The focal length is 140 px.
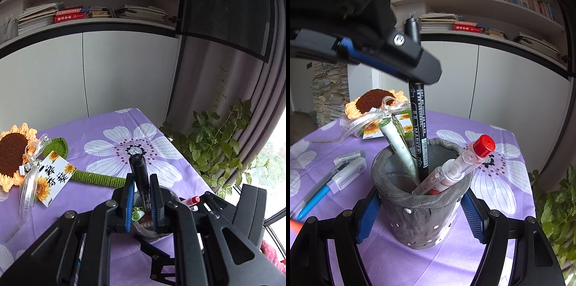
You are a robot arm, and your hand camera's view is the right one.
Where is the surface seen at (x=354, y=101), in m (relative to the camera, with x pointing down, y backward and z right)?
(-0.143, -0.384, -0.259)

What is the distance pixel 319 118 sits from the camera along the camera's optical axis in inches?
45.72

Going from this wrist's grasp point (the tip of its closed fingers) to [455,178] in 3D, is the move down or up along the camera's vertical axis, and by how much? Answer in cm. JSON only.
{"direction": "up", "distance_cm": 2.5}

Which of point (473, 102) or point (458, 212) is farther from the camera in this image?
point (473, 102)

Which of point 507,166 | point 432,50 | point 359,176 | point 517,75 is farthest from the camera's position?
point 432,50

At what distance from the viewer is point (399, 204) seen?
66mm

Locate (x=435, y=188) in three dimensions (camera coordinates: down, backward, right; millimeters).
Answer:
(26, -76, 2)

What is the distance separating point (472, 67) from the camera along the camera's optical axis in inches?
20.89

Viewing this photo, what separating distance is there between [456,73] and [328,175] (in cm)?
62.0

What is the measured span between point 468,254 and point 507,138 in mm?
335

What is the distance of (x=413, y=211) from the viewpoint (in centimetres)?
6.7

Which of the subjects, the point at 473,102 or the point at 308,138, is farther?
the point at 473,102

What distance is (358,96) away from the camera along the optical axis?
0.732 meters

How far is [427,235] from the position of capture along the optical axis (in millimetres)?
88

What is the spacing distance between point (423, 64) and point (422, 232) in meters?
0.108

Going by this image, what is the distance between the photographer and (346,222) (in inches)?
2.24

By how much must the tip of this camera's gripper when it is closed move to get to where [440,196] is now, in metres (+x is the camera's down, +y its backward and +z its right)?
(-0.015, 0.057, 0.014)

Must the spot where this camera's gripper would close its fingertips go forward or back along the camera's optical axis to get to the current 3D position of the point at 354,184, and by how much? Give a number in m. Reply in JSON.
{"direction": "forward", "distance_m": 0.050}

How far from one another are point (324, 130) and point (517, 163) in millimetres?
530

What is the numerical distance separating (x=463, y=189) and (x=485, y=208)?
0.082 feet

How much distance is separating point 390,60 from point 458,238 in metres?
0.173

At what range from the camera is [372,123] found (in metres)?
0.292

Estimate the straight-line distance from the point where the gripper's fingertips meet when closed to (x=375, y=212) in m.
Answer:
0.053

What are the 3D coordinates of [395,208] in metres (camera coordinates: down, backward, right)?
(0.038, -0.071, -0.022)

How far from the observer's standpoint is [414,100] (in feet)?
0.254

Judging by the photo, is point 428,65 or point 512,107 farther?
point 512,107

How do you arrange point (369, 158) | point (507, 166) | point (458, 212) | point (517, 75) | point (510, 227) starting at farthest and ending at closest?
point (517, 75), point (507, 166), point (369, 158), point (458, 212), point (510, 227)
